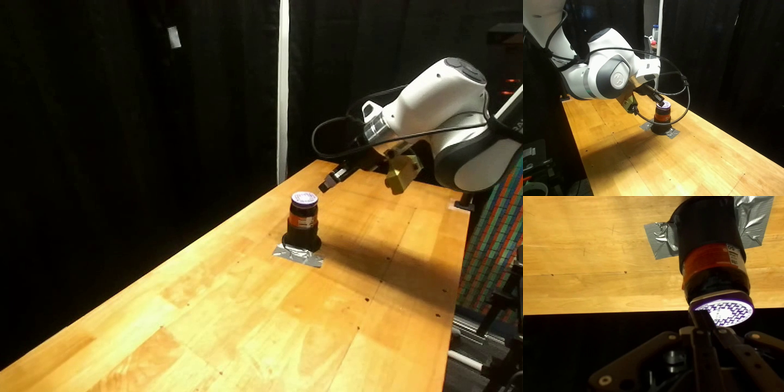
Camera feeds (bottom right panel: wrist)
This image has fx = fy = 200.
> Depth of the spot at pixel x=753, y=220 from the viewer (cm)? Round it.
26 centimetres
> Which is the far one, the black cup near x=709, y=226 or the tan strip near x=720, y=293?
the black cup
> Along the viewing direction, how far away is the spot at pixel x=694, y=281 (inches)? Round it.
8 inches
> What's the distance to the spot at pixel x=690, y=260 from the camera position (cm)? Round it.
22 centimetres
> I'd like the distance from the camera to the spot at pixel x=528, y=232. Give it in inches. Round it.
12 inches
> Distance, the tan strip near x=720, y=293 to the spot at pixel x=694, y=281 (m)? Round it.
0.03 metres
